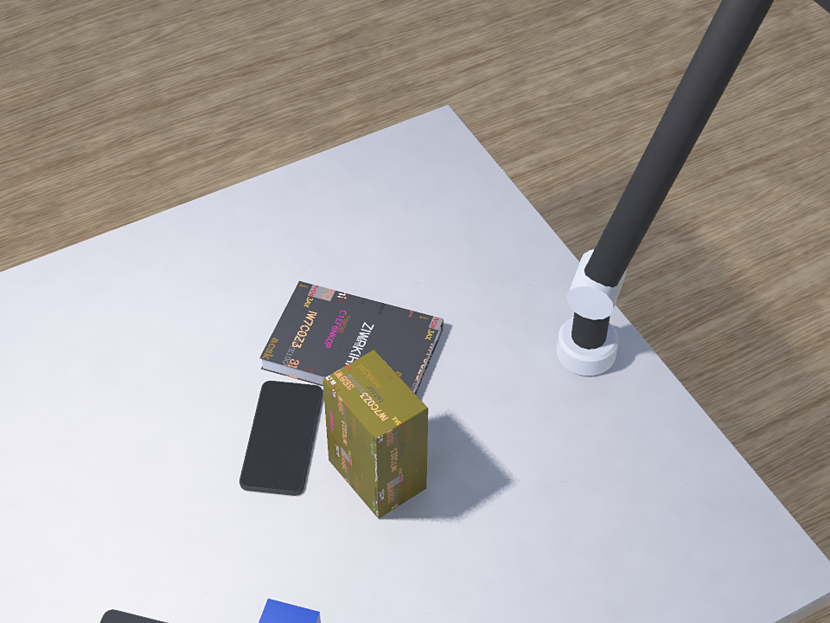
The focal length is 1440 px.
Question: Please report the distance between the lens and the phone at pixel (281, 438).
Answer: Its depth is about 5.3 feet.

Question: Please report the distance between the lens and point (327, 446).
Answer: Its depth is about 5.4 feet.

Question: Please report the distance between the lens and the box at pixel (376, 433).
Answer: Its depth is about 4.8 feet.

